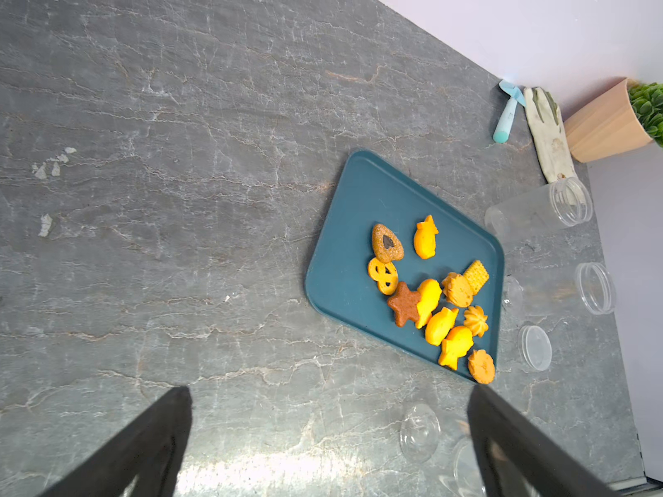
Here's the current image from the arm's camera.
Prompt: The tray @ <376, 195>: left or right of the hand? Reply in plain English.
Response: In this image, the tray @ <376, 195> sits on the gripper's right.

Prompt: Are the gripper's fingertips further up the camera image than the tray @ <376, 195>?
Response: No.

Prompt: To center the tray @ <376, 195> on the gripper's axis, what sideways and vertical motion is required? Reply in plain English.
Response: The in-plane displacement from the gripper axis to the tray @ <376, 195> amounts to 73 millimeters right and 28 millimeters down.

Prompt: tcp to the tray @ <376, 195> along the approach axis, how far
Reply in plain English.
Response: Projected onto the approach axis, the distance from the fingertips to the tray @ <376, 195> comes to 306 millimeters.

